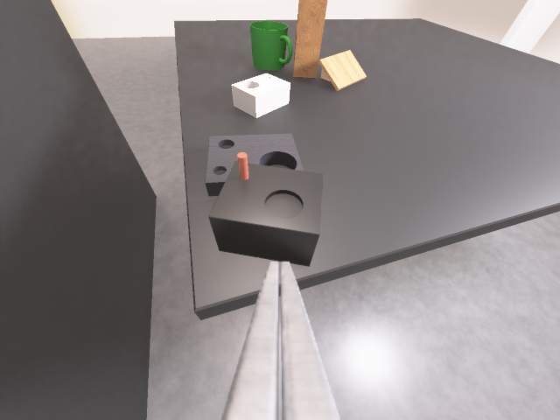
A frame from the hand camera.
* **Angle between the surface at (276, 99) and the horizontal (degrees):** 90
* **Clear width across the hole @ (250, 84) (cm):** 3.1
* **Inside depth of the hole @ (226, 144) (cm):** 0.9
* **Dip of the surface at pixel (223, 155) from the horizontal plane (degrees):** 0
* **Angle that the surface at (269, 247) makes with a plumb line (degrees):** 0
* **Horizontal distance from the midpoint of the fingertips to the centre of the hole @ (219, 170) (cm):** 18.7
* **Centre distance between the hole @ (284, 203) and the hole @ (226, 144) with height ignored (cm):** 15.6
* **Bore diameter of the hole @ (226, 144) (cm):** 2.2
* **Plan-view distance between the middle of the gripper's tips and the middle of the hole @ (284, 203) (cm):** 9.3
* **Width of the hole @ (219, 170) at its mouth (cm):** 1.6
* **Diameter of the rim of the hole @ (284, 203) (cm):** 3.4
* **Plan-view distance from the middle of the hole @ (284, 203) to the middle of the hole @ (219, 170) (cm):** 11.0
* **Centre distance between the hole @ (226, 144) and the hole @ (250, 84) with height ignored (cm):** 16.6
